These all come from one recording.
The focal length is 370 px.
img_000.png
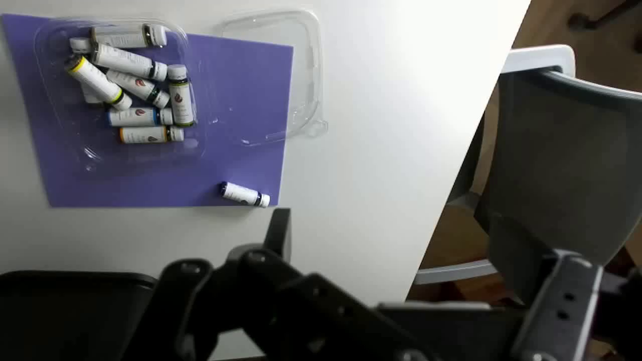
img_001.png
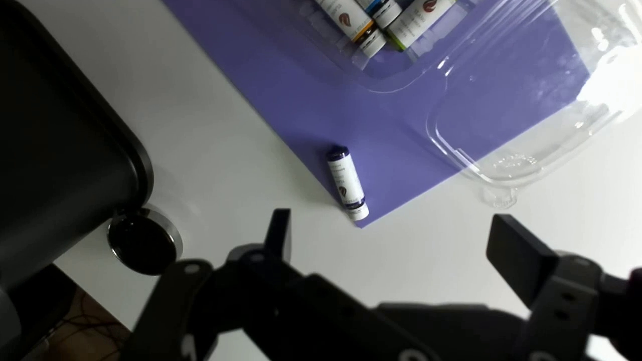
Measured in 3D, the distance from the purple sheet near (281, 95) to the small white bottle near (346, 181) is 0.107 m.
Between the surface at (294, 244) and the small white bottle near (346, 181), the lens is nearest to the small white bottle near (346, 181).
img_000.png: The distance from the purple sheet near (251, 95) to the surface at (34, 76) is 0.256 m.
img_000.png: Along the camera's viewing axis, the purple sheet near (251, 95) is 0.513 m out.
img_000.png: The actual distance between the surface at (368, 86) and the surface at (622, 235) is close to 0.610 m.
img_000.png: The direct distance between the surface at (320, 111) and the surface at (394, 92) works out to 0.120 m.
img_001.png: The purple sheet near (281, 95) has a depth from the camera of 0.366 m.
